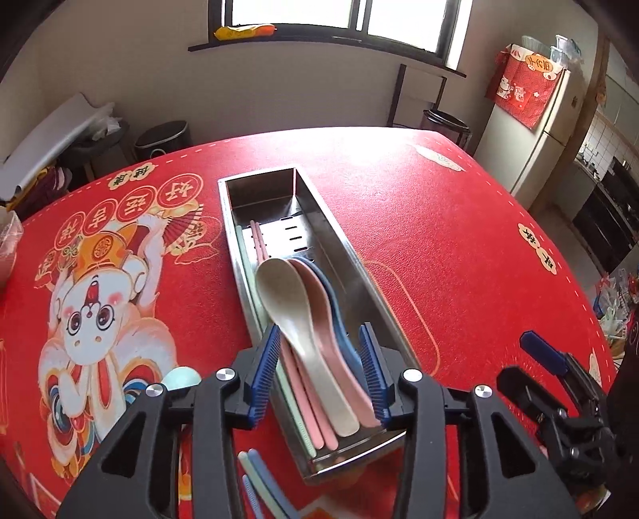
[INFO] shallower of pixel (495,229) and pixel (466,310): pixel (466,310)
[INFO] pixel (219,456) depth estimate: 4 cm
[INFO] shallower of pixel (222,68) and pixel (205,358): pixel (205,358)
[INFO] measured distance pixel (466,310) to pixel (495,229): 18 cm
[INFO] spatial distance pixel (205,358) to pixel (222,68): 111 cm
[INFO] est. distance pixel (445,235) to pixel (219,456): 32 cm
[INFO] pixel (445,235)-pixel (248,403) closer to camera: pixel (248,403)
